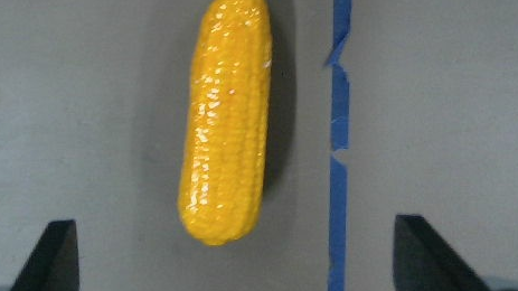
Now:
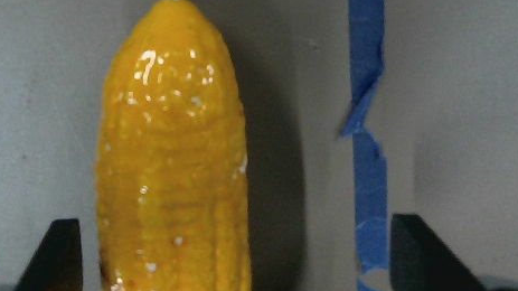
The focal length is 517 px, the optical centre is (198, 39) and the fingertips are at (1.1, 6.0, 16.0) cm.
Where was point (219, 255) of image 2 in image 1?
[251, 105]
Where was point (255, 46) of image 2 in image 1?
[279, 11]
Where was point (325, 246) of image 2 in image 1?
[309, 133]
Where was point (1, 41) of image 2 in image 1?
[148, 0]
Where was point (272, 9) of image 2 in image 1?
out of view
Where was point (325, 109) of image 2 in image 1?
[315, 50]
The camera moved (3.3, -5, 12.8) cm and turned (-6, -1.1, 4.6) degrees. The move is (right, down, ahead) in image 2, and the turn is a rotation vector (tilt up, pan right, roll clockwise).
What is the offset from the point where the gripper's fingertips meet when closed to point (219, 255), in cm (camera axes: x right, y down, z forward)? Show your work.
Same point in image 1: (251, 105)
Lens distortion: small
Corrected for the turn = (251, 105) rotated by (6, 1.1, -4.6) degrees = (264, 46)
Parallax in y = 46 − 255 = -209 px
Pixels from centre = 46 − 39 = 7 px
Depth = (focal length × move down − pixels from centre × move ahead) / parallax = (517 × (-5) − 7 × 12.8) / (-209) = (-2585 − 89.6) / (-209) = -2674.6 / (-209) = 12.8 cm
Right of the camera = (x − centre x) × depth / focal length = (219 − 198) × 12.8 / 517 = 0.5 cm
Down from the camera = (y − centre y) × depth / focal length = (255 − 39) × 12.8 / 517 = 5.3 cm
From the fingertips = (right, down, depth) − fingertips = (0.5, 5.3, 12.8) − (1.1, 6.0, 16.0) = (-0.6, -0.7, -3.2) cm
If I closed now, would that point be between the fingertips? maybe
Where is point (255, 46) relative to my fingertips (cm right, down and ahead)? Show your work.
Same point in image 1: (279, 11)
Lens distortion: small
Corrected for the turn = (279, 11) rotated by (6, 1.1, -4.6) degrees = (285, -51)
Parallax in y = -51 − 46 = -97 px
Pixels from centre = -51 − 39 = -90 px
Depth = (focal length × move down − pixels from centre × move ahead) / parallax = (517 × (-5) − (-90) × 12.8) / (-97) = (-2585 − (-1152)) / (-97) = -1433 / (-97) = 14.8 cm
Right of the camera = (x − centre x) × depth / focal length = (255 − 198) × 14.8 / 517 = 1.6 cm
Down from the camera = (y − centre y) × depth / focal length = (46 − 39) × 14.8 / 517 = 0.2 cm
From the fingertips = (right, down, depth) − fingertips = (1.6, 0.2, 14.8) − (1.1, 6.0, 16.0) = (0.5, -5.8, -1.2) cm
If I closed now, would that point be between the fingertips? no
